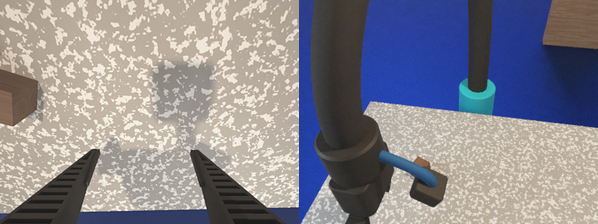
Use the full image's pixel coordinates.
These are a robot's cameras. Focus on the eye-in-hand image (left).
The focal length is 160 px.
A straight line from the spot at <93, 112> to the cube seen at <16, 97> would be 53 mm long.
The distance between the lens and the spot at <47, 163> is 170 mm.
Measured from the camera, the cube seen at <16, 97> is 109 mm away.
